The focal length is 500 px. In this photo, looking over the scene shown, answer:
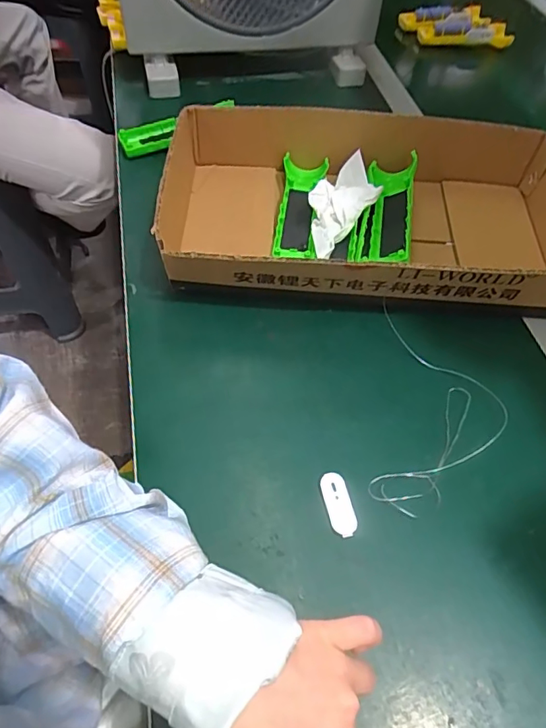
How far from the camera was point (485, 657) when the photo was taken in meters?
0.337

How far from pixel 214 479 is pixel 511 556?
237mm

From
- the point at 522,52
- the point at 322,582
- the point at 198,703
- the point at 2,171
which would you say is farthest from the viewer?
the point at 522,52

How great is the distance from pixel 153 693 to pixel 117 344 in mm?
1175

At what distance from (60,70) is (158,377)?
64.55 inches

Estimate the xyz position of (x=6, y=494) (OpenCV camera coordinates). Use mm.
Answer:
(-144, 70, 269)

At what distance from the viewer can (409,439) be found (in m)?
0.430

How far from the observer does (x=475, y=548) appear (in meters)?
0.382

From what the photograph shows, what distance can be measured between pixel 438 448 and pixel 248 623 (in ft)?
0.806

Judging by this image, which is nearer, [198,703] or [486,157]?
[198,703]

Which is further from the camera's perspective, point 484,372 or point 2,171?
point 2,171

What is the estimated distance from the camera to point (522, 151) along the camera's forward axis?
590mm

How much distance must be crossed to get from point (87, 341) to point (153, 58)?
781mm

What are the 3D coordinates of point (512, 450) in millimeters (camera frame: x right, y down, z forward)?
(208, 75, 433)

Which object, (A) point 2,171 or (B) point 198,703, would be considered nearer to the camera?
(B) point 198,703

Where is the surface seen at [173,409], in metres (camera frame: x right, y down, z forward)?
(-0.088, 0.040, 0.440)

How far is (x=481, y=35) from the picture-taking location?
0.907 metres

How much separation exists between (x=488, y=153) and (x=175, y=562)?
577 mm

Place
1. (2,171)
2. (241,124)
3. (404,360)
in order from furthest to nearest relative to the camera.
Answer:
(2,171)
(241,124)
(404,360)

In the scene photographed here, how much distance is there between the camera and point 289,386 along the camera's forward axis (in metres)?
0.457

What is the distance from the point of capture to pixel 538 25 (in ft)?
3.559

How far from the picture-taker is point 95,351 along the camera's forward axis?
1301mm

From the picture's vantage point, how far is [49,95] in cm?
127.9
